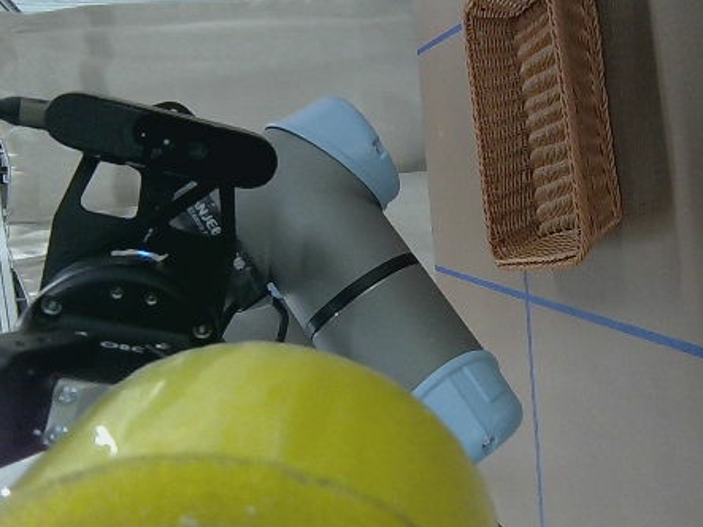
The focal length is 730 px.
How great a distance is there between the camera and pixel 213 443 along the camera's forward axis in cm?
12.0

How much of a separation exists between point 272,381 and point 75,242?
204 millimetres

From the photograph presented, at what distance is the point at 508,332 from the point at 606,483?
28.5cm

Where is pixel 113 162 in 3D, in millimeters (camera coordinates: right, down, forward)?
(-96, -41, 305)

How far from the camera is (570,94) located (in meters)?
0.698

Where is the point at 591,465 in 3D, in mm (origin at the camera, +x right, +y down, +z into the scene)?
(288, 243, 865)

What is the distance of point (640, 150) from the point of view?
694mm

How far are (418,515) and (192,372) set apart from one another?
0.167ft

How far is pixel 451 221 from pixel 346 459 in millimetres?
1155

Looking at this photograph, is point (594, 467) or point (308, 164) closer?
point (308, 164)

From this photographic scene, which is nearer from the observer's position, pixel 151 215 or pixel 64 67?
pixel 151 215

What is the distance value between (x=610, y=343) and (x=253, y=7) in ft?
4.660

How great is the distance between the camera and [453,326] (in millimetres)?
403

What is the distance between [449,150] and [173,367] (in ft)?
3.675

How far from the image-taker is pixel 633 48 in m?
0.686

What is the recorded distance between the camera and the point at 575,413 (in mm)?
891

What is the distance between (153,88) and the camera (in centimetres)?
183.5

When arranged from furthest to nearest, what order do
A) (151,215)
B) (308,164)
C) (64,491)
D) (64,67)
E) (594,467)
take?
(64,67) → (594,467) → (308,164) → (151,215) → (64,491)

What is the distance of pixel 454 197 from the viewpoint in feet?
4.026

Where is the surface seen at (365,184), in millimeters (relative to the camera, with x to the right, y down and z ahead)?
(9, -46, 432)

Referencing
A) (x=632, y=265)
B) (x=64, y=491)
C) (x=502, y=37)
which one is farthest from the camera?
(x=502, y=37)

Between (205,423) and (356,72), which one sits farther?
(356,72)

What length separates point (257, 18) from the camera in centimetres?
188.2
